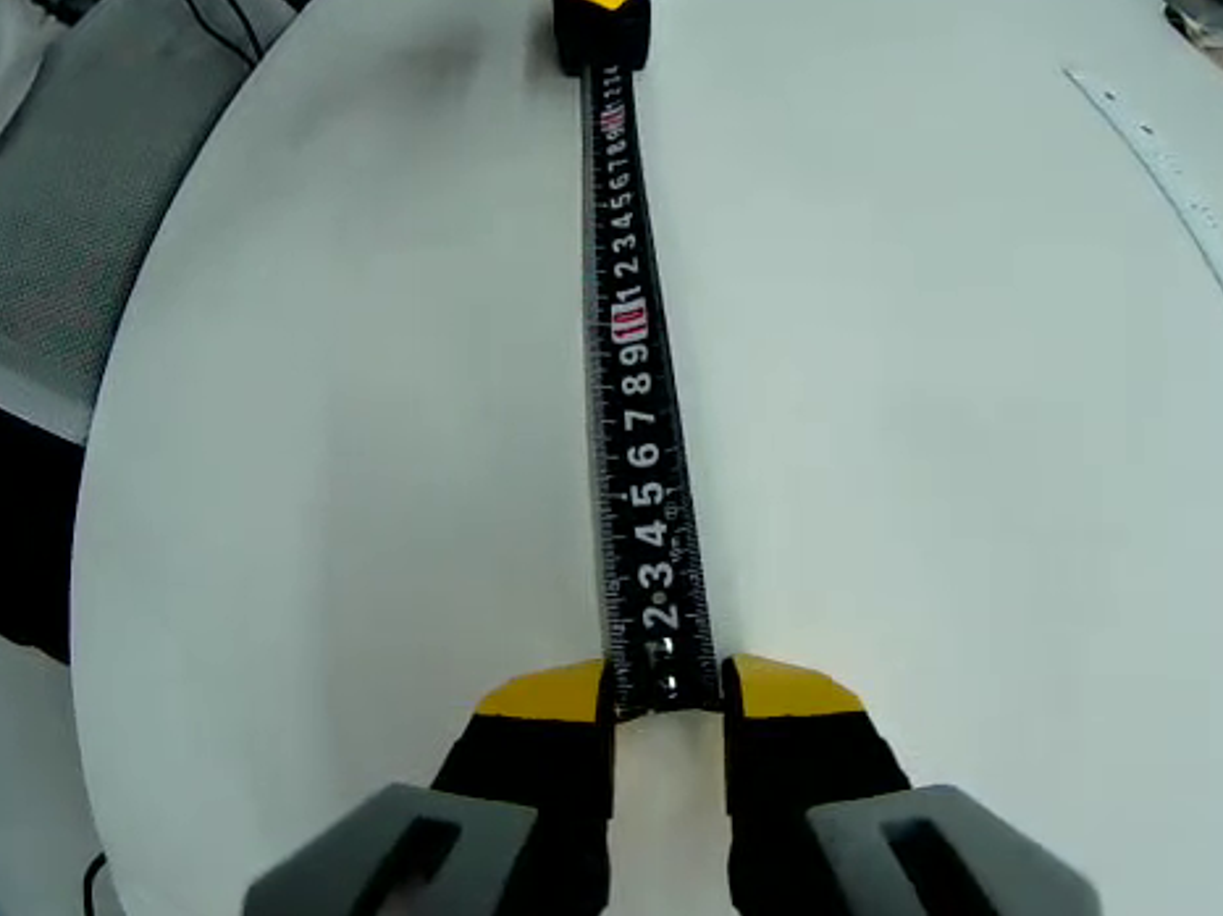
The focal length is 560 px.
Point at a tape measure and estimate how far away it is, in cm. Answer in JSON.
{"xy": [660, 654], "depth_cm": 11.1}
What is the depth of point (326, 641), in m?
0.125
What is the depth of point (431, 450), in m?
0.150
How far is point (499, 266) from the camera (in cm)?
17.7
